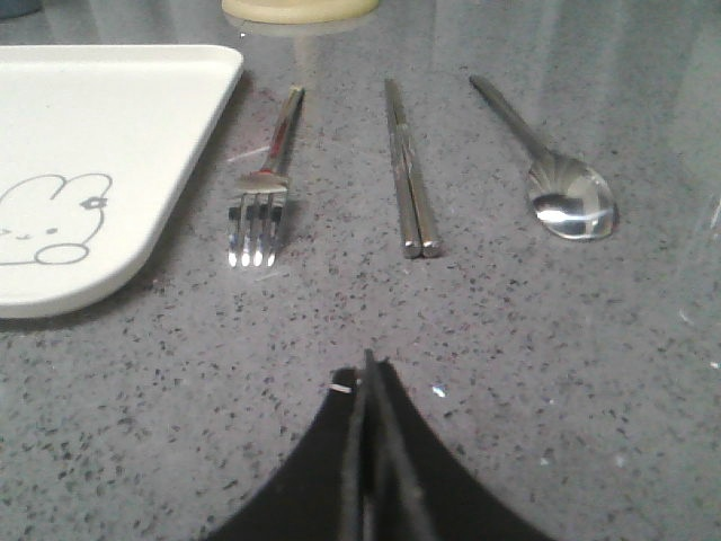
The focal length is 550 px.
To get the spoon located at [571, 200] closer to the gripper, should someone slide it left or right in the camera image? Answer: left
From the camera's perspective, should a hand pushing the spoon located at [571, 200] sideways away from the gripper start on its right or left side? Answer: left
